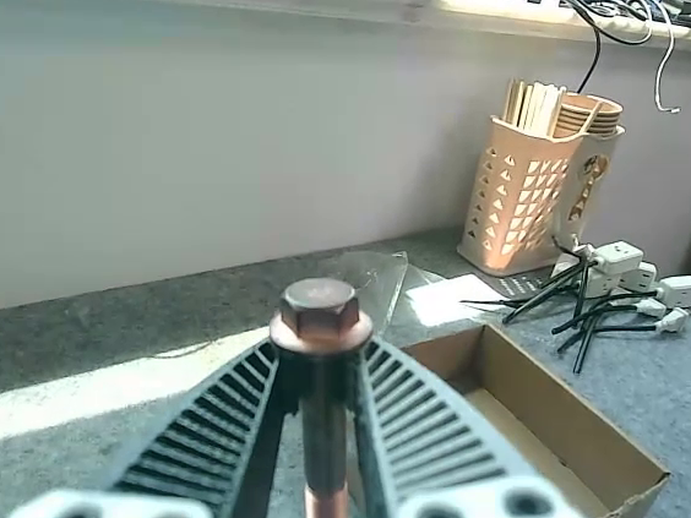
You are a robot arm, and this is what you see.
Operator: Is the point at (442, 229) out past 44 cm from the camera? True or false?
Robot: true
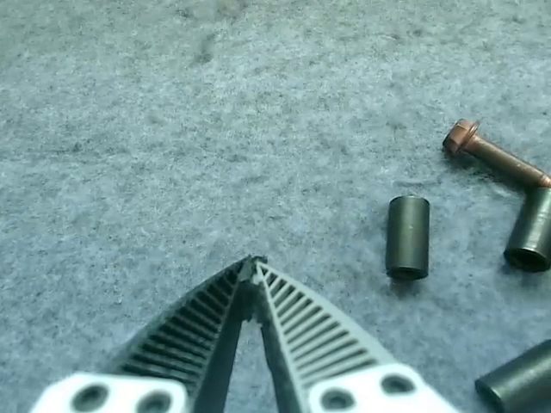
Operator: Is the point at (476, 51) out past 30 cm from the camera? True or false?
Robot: false
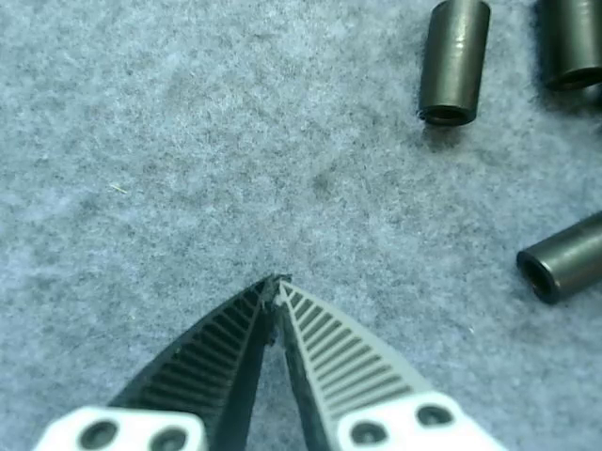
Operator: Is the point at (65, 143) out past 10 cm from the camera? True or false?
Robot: true
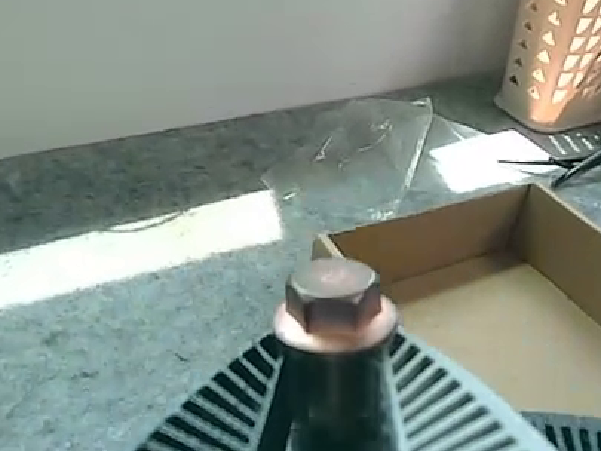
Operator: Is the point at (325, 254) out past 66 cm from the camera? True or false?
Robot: false
